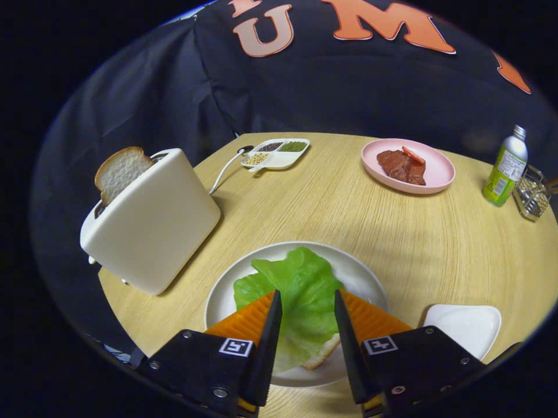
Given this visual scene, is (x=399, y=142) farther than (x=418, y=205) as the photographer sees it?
Yes

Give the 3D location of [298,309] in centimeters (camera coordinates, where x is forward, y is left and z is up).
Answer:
(14.8, -1.4, -10.3)

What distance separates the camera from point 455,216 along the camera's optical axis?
205 mm

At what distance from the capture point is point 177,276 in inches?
10.70

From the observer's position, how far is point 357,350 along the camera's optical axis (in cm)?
5.7

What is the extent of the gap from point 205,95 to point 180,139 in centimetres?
27.9

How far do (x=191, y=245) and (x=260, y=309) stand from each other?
21.8cm

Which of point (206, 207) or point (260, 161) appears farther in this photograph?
point (260, 161)

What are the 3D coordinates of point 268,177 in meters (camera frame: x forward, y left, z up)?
(0.414, 0.023, 0.080)

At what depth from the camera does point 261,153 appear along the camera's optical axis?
47.4 centimetres

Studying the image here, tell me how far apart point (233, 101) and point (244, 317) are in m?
0.976

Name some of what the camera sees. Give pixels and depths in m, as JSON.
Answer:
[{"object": "leafy greens", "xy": [297, 290], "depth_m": 0.155}]

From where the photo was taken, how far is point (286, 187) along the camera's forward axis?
0.370m

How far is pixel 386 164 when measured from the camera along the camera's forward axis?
31.8 centimetres

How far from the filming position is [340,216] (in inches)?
10.98

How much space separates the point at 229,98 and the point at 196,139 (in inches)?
11.13

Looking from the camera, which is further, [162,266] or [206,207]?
[206,207]

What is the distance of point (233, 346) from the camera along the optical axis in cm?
6.2
